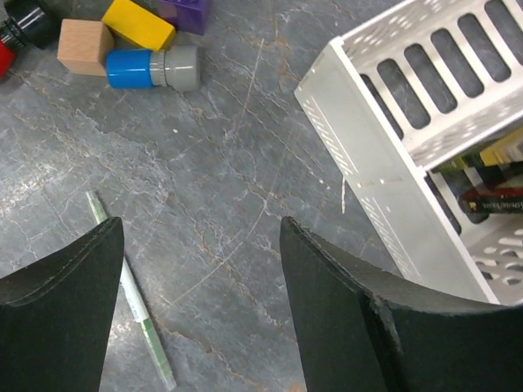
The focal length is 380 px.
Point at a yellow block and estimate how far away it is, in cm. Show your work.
Location: (130, 21)
Edges: (129, 41), (147, 11)
Span in pixels = √((147 - 129)² + (41 - 11)²) = 35 px
Actual span ≈ 2.6 cm
Depth = focal length × actual span / span in pixels = 380 × 2.6 / 35 = 28.2 cm
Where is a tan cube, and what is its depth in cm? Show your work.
Location: (86, 40)
Edges: (83, 73), (88, 20)
Span in pixels = √((88 - 83)² + (73 - 20)²) = 53 px
Actual span ≈ 3.6 cm
Depth = focal length × actual span / span in pixels = 380 × 3.6 / 53 = 25.8 cm
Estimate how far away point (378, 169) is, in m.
0.227
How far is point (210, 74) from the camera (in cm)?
29.1
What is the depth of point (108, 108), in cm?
29.0
